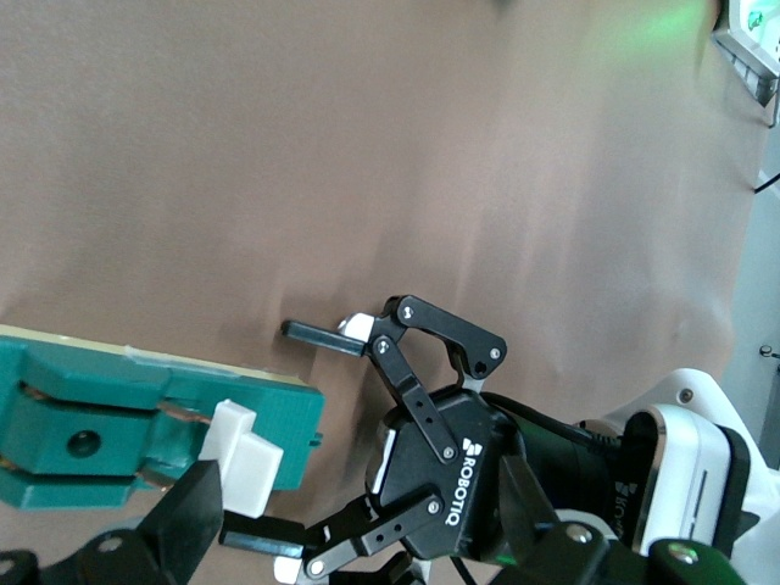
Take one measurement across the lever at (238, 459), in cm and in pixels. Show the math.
Real span ≈ 3.0 cm
Endpoints: (222, 508), (255, 414)
Span in the image = sqrt((255 - 222)^2 + (508 - 414)^2) = 100 px
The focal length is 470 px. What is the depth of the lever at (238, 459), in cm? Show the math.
Depth = focal length * real span / span in the image = 470 * 3.0 / 100 = 14.1 cm
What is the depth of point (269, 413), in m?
0.192
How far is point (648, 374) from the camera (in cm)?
44.7
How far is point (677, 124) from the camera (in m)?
0.423
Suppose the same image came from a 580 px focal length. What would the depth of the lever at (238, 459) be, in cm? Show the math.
Depth = focal length * real span / span in the image = 580 * 3.0 / 100 = 17.4 cm
